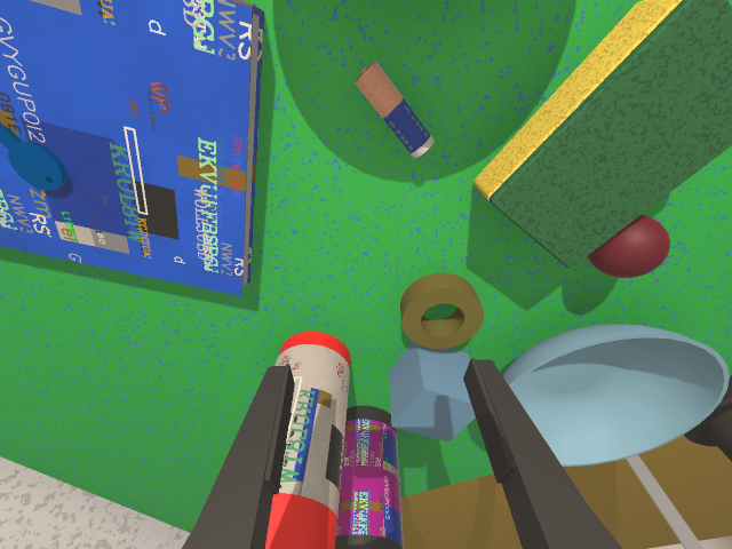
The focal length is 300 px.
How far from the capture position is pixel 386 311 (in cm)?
24.7

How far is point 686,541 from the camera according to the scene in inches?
44.34

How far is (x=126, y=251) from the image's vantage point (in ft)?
0.660

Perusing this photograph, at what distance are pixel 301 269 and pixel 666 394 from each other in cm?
32.2

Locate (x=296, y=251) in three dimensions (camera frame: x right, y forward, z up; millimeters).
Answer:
(-50, 218, 17)

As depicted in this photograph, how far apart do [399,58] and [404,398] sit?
0.225 meters

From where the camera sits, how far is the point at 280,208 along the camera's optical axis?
20.1cm

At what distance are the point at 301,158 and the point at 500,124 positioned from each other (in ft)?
0.382

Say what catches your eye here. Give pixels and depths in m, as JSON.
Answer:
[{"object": "key", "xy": [33, 161], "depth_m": 0.167}, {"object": "battery", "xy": [394, 110], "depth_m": 0.156}, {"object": "bottle", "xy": [311, 444], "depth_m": 0.184}, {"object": "ball", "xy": [633, 249], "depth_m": 0.171}, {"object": "block", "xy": [430, 392], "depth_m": 0.218}, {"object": "sponge", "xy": [620, 128], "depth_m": 0.137}]

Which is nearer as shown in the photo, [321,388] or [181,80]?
[181,80]

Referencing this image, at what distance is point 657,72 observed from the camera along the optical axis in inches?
4.93

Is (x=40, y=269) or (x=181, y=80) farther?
(x=40, y=269)

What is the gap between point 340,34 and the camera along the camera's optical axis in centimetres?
15.1

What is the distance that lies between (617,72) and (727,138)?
65 mm

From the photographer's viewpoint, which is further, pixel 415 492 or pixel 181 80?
pixel 415 492

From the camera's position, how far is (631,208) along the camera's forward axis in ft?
0.514

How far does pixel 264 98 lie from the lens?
0.167 meters

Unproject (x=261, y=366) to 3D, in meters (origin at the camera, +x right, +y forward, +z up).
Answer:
(-0.099, 0.287, -0.087)
